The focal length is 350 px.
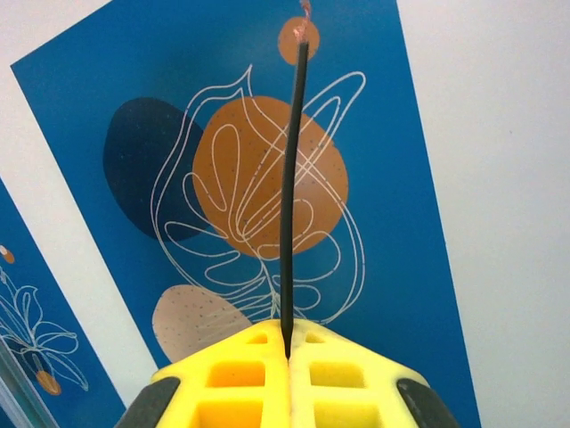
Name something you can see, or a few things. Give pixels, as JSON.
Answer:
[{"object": "black cable", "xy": [287, 205]}]

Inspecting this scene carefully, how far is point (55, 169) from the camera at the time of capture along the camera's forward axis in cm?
43.6

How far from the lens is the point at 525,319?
0.293 m

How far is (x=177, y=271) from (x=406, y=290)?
0.860 feet

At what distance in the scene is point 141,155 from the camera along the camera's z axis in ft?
1.243

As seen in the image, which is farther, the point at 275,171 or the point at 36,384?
the point at 36,384

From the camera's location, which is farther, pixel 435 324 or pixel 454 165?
pixel 435 324

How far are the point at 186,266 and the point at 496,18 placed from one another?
0.369 metres

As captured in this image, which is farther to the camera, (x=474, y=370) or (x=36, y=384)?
(x=36, y=384)

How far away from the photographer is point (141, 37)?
328mm

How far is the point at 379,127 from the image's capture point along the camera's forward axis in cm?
27.9

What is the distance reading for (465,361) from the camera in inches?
12.94

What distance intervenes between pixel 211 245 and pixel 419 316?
0.737ft

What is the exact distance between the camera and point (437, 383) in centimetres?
34.9

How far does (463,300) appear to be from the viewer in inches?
12.06

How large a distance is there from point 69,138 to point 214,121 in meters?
0.201

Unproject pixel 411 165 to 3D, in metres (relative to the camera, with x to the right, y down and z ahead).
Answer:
(0.103, -0.039, 0.281)

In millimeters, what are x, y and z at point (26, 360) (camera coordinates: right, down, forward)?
(-491, 280, 662)
